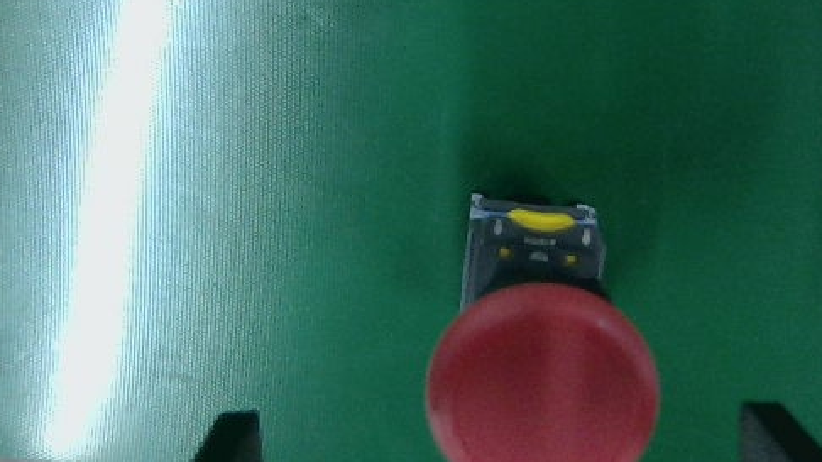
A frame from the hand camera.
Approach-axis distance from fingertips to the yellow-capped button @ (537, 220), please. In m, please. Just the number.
0.025

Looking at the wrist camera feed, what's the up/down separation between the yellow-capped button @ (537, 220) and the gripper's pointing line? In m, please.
up 0.037

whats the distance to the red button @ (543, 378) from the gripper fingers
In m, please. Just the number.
0.015

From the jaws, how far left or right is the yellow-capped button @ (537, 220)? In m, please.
right 0.011

